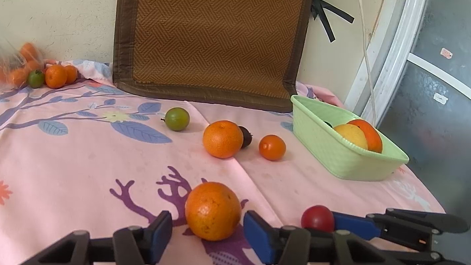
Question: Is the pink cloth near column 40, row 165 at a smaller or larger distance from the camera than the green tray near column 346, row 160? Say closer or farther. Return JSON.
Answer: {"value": "closer"}

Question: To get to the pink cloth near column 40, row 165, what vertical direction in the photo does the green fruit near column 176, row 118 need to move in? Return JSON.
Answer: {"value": "down"}

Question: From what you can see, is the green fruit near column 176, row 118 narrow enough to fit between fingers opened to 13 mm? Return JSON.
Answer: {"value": false}

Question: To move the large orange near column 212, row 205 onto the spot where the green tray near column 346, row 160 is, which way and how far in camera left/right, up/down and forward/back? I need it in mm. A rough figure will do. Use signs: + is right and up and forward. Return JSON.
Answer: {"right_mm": 159, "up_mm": 26, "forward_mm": 117}

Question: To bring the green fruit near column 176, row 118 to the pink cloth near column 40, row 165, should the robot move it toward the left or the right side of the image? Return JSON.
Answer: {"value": "left"}

